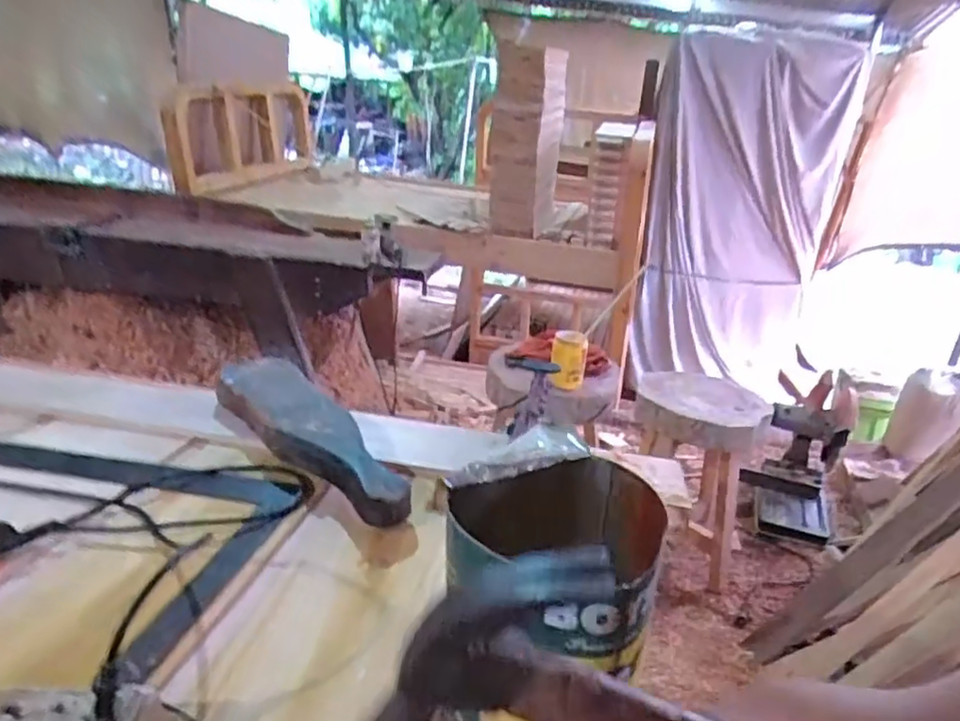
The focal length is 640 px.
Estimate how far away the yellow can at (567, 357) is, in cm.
173.3
